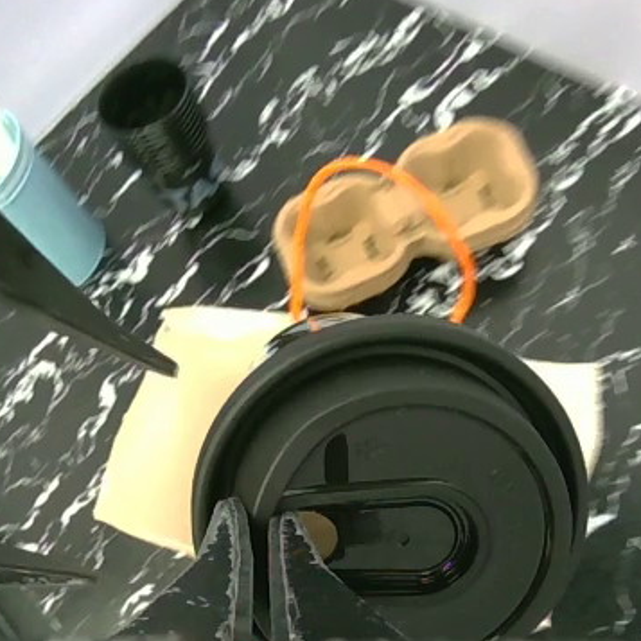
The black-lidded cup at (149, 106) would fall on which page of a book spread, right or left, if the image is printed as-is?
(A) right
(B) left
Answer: B
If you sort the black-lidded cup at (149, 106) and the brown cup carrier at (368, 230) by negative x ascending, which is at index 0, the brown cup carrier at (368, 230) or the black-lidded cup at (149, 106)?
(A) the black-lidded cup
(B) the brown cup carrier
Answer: B
